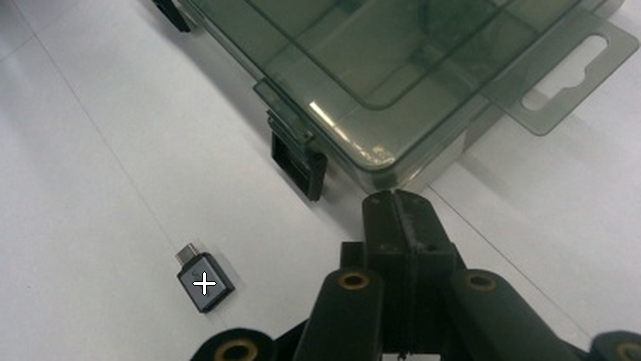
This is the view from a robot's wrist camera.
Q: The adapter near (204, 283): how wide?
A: Roughly 15 millimeters.
